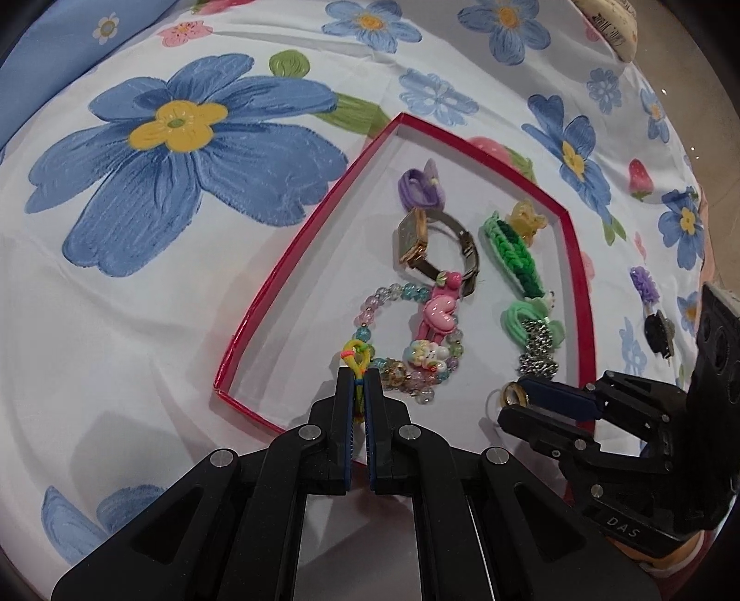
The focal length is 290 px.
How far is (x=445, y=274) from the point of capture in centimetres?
15.5

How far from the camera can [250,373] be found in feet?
0.39

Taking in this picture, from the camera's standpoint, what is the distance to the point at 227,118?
0.576 ft

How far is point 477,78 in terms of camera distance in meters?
0.31

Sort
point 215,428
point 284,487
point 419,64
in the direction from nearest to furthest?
point 284,487, point 215,428, point 419,64

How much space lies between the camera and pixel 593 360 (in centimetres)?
15.1

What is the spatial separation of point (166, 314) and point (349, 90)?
27.7 centimetres

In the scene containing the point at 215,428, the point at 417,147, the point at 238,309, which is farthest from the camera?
the point at 417,147

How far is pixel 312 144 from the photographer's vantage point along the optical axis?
187 mm

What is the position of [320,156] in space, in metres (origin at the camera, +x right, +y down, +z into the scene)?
(-0.027, -0.107, 0.186)

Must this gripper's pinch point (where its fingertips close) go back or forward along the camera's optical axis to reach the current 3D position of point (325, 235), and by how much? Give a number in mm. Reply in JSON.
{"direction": "forward", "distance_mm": 31}

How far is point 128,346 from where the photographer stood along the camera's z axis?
9.6 centimetres

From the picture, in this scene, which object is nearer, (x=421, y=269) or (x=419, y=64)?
(x=421, y=269)

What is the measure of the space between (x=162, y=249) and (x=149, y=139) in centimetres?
11.6

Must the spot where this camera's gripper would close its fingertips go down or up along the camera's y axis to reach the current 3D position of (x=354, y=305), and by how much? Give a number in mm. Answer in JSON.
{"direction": "up", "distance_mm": 34}

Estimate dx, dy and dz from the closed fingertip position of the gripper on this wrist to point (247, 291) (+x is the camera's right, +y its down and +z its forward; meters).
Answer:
(-0.053, -0.041, 0.001)

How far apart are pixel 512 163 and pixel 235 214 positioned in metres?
0.31

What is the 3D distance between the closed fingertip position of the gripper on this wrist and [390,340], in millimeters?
29

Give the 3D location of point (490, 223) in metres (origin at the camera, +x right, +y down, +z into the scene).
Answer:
(0.106, -0.064, 0.204)

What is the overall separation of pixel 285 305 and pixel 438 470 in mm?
101

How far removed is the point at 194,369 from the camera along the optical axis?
10.8 cm

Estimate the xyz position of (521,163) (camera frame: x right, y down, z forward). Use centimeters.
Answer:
(20.4, -17.4, 28.0)

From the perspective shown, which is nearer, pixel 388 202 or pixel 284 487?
pixel 284 487

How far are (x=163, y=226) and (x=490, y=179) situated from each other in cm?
29.0

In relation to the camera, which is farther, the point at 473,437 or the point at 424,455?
the point at 473,437

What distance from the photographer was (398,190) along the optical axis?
0.20 m

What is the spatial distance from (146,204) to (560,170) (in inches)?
20.05
